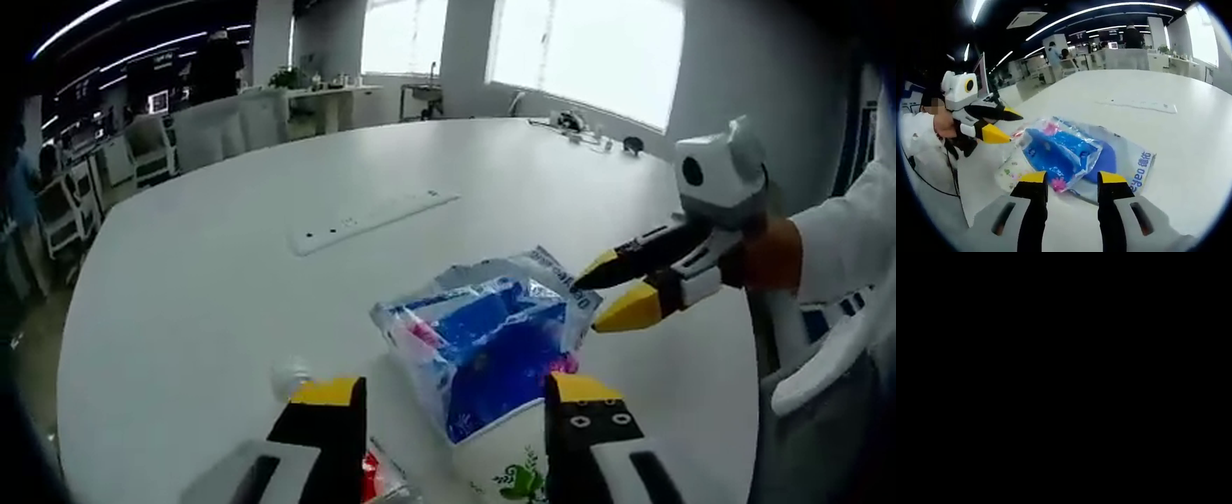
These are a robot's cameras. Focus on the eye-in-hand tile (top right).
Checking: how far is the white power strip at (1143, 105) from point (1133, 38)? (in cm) Approximately 236.8 centimeters.
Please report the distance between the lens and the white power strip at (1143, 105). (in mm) Approximately 305 millimeters.
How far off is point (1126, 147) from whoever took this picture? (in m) Approximately 0.167 meters.
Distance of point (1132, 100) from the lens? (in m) Approximately 0.342 meters.
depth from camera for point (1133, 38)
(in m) Approximately 1.520 meters.
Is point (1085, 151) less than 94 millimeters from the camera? No.
